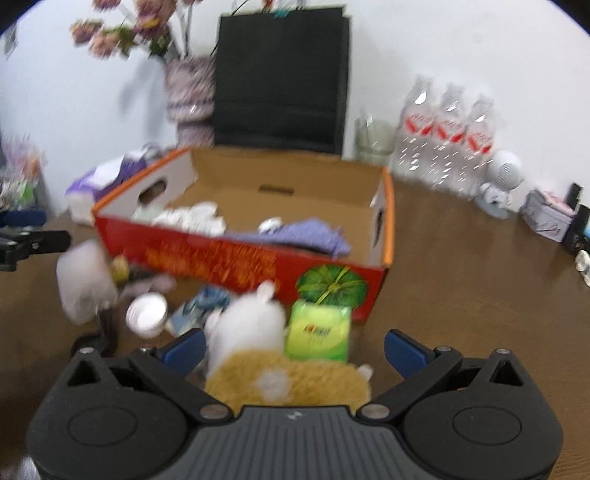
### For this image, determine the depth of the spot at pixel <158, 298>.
approx. 0.239 metres

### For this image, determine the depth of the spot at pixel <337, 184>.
approx. 0.400 metres

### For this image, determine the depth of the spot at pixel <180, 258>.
approx. 0.254 metres

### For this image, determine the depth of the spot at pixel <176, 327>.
approx. 0.212 metres

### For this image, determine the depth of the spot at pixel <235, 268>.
approx. 0.241 metres

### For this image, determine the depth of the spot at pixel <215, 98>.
approx. 0.458 metres

